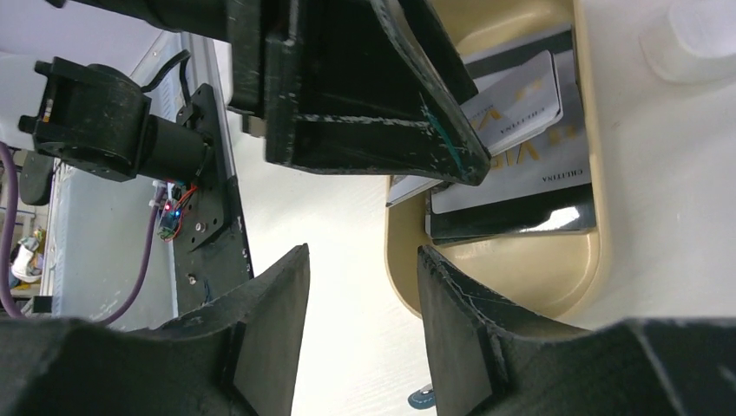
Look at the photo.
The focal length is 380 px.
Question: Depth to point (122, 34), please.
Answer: approximately 58.2 cm

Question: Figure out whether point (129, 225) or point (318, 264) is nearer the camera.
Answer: point (318, 264)

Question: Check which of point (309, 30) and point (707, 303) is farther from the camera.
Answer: point (707, 303)

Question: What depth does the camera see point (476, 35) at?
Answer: approximately 23.5 cm

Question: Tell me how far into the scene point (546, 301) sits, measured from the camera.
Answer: approximately 18.6 cm

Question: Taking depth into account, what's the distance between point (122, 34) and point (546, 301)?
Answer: approximately 69.3 cm

